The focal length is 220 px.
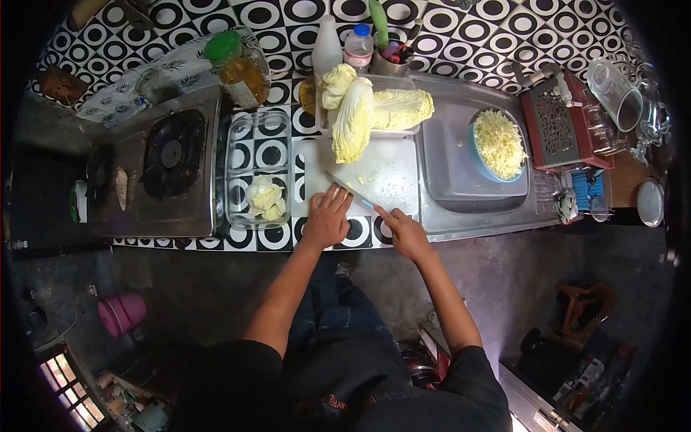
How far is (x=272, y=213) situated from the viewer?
52.4cm

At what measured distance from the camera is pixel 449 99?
577mm

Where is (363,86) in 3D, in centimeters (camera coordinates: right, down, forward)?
(4.1, -25.9, 41.4)

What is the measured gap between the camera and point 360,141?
421 mm

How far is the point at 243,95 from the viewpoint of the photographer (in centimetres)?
45.4

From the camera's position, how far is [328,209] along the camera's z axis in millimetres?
509

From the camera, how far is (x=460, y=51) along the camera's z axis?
1.411 feet

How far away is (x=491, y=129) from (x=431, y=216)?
0.285 metres

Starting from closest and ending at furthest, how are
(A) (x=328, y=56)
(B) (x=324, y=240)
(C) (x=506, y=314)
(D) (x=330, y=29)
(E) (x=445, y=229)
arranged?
(D) (x=330, y=29), (A) (x=328, y=56), (B) (x=324, y=240), (E) (x=445, y=229), (C) (x=506, y=314)

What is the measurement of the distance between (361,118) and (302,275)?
0.323 m

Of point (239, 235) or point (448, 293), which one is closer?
point (448, 293)

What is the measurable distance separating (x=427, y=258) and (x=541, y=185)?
0.649m

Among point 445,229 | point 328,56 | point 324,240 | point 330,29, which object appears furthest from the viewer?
point 445,229

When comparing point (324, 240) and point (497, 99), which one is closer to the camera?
point (324, 240)

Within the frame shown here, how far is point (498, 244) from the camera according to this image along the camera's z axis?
142.3 cm

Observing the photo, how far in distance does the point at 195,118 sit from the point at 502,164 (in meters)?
0.767

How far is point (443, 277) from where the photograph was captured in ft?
1.369

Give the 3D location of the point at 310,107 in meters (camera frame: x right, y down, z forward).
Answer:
(-0.090, -0.271, 0.541)

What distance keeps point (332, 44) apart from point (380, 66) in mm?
138

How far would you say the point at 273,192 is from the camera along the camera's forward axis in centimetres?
52.7

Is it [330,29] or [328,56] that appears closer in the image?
[330,29]

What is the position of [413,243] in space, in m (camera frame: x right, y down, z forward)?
(0.150, 0.073, 0.458)

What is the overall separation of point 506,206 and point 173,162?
105.7 centimetres
